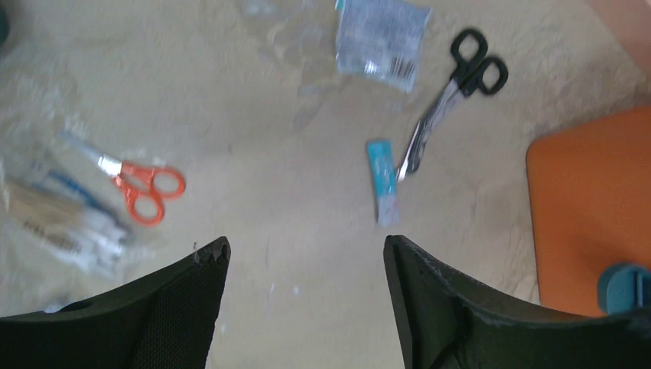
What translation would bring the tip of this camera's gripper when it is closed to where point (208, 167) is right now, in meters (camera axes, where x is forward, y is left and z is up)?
(0.110, 0.088, 0.040)

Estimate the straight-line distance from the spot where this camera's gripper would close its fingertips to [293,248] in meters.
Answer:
0.14

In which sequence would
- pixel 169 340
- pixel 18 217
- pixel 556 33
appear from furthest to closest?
pixel 556 33
pixel 18 217
pixel 169 340

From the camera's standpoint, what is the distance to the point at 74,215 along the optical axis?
23.5 centimetres

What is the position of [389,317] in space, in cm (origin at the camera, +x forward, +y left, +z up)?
(32.6, -5.9, -12.8)

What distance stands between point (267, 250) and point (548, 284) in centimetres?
29.4

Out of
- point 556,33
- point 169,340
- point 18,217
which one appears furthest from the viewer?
point 556,33

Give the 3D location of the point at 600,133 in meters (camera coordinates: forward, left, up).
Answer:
(0.281, -0.233, 0.047)

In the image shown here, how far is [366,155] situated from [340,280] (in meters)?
0.12

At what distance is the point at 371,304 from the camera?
319 millimetres

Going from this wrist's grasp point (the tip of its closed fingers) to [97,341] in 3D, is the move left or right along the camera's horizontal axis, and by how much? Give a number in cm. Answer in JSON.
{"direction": "left", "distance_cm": 3.7}

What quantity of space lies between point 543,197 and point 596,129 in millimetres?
75

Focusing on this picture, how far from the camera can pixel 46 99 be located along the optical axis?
0.23 metres

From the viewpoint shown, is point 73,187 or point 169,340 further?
point 73,187

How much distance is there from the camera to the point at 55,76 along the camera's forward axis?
0.22m

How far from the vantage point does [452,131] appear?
302 millimetres

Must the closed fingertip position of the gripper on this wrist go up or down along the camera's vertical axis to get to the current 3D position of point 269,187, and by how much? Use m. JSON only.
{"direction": "up", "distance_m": 0.025}

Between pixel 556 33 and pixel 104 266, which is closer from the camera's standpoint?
pixel 104 266

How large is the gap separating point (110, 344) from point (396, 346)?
1.051 ft

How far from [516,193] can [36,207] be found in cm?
41.1

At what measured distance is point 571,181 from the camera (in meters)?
0.28

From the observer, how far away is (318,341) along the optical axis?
313mm

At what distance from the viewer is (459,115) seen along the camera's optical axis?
300 millimetres

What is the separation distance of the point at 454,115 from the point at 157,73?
0.25 m

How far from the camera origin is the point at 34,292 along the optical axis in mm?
246

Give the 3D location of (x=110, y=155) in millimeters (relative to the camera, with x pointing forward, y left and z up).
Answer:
(240, 161, 24)

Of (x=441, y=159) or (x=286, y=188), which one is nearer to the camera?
(x=286, y=188)
